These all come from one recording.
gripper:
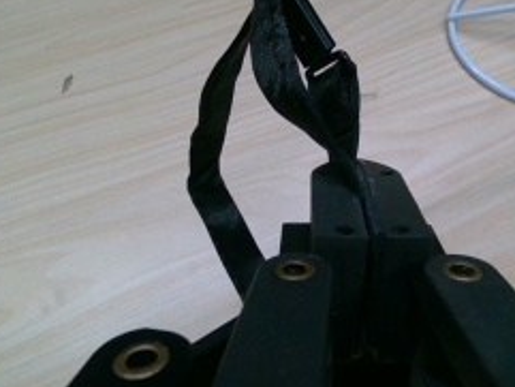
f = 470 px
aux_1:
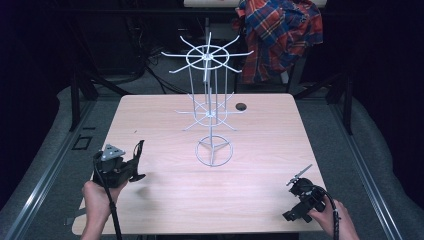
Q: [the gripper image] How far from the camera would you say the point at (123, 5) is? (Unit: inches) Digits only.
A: 14.3
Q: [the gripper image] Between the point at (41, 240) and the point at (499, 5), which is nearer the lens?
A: point at (41, 240)
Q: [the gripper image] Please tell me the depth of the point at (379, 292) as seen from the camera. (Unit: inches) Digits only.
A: 3.3
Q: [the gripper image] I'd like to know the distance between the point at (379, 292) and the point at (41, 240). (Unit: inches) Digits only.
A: 9.2
